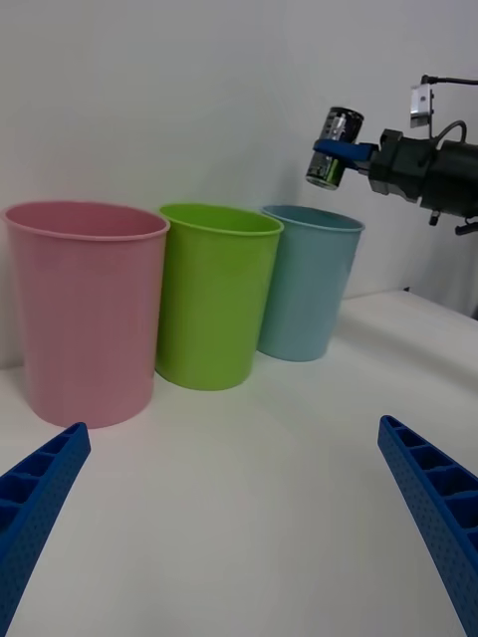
Input: Need the closer of the can near (344, 124) and point (109, 300) to the camera.
Output: Point (109, 300).
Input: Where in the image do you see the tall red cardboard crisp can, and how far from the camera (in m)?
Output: Tall red cardboard crisp can not visible.
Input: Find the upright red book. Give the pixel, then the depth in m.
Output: Not found.
Input: Give the 3D distance separating the light blue bin near (305, 288) and point (67, 40). Report lengths in m.
Output: ~0.404m.
